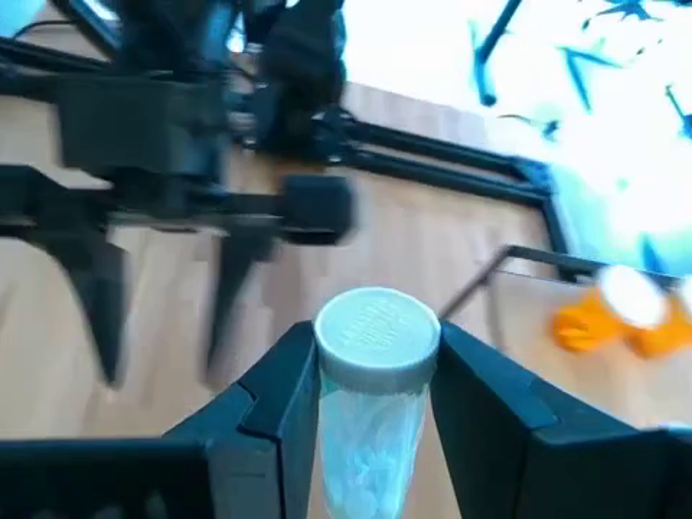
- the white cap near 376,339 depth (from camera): 0.09 m
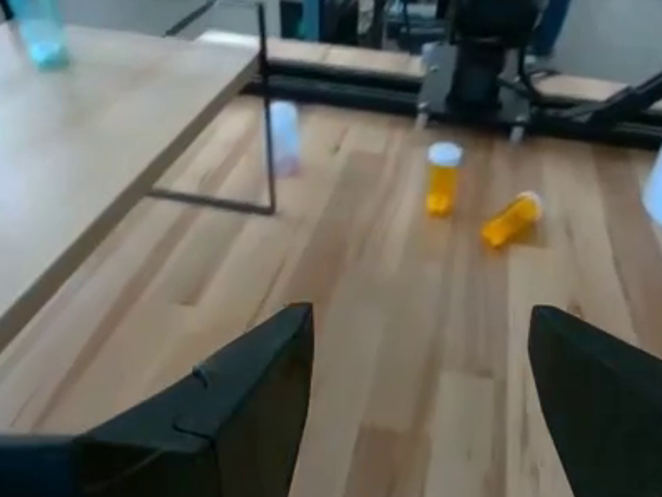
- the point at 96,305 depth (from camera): 0.41 m
